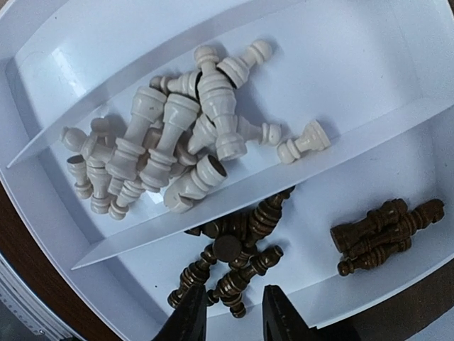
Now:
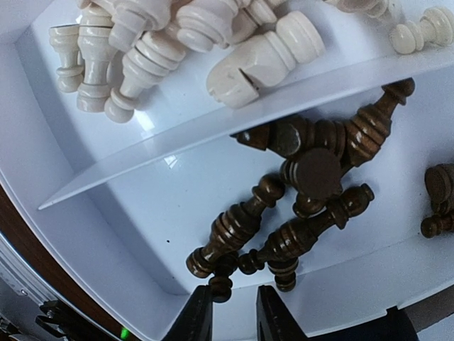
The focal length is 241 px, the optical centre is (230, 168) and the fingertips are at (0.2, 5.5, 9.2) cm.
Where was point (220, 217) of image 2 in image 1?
[184, 271]
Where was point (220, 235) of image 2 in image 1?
[185, 282]
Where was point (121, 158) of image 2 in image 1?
[122, 240]
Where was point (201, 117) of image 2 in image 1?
[165, 215]
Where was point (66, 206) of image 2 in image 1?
[88, 267]
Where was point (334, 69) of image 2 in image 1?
[241, 180]
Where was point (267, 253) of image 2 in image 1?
[218, 292]
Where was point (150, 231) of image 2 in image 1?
[143, 280]
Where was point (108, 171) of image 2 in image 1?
[116, 249]
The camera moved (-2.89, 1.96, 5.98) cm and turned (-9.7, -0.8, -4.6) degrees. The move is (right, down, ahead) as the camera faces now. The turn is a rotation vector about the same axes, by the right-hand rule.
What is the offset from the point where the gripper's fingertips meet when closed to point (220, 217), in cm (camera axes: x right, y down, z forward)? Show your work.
Match in image 1: (184, 271)
Lens distortion: too large to triangulate
Depth ≈ 10.0 cm
Right of the camera = (x - centre x) · depth / focal length = (220 - 230) · 10.0 / 241 = -0.4 cm
Down from the camera = (y - centre y) · depth / focal length = (217 - 168) · 10.0 / 241 = 2.0 cm
Offset = (right, down, depth) - fingertips = (-0.4, 2.0, 10.0) - (0.2, 5.5, 9.2) = (-0.6, -3.5, 0.8) cm
Is that point where the fingertips would close? no
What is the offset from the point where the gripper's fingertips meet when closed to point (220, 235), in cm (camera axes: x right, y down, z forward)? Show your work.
Match in image 1: (185, 282)
Lens distortion: too large to triangulate
Depth ≈ 9.7 cm
Right of the camera = (x - centre x) · depth / focal length = (220 - 230) · 9.7 / 241 = -0.4 cm
Down from the camera = (y - centre y) · depth / focal length = (235 - 168) · 9.7 / 241 = 2.7 cm
Offset = (right, down, depth) - fingertips = (-0.4, 2.7, 9.7) - (0.2, 5.5, 9.2) = (-0.6, -2.8, 0.5) cm
Is that point where the fingertips would close? no
